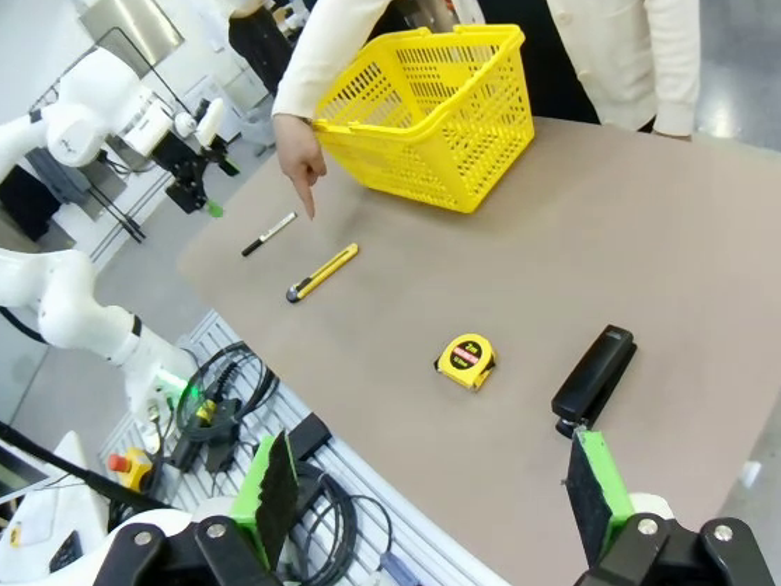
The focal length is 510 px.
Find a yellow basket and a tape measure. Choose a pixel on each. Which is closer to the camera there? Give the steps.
Yellow basket: at (450, 119), depth ≈ 62.3 cm
Tape measure: at (467, 360), depth ≈ 56.6 cm
Comparison: 56.6 < 62.3
Closer: tape measure
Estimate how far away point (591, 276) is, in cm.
58.4
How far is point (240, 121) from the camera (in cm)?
402.5
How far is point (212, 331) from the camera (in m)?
1.138
